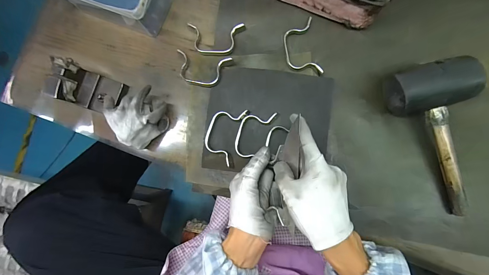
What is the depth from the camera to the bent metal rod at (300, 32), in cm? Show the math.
Edges: (308, 17), (321, 75)
Actual size across the view ≈ 10.2 cm
Size in the image = √((321 − 308)² + (75 − 17)²) = 59 px
Focal length ≈ 250 px
Depth = focal length × actual size / size in the image = 250 × 10.2 / 59 = 43.2 cm
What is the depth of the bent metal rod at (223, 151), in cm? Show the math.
Edges: (247, 109), (227, 166)
Actual size across the view ≈ 10.0 cm
Size in the image = √((247 − 227)² + (166 − 109)²) = 60 px
Depth = focal length × actual size / size in the image = 250 × 10.0 / 60 = 41.7 cm
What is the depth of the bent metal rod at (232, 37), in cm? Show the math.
Edges: (187, 25), (245, 25)
Actual size across the view ≈ 10.3 cm
Size in the image = 245 − 187 = 58 px
Depth = focal length × actual size / size in the image = 250 × 10.3 / 58 = 44.4 cm
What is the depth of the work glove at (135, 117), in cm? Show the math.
Edges: (104, 117), (168, 117)
Actual size across the view ≈ 10.4 cm
Size in the image = 168 − 104 = 64 px
Depth = focal length × actual size / size in the image = 250 × 10.4 / 64 = 40.6 cm
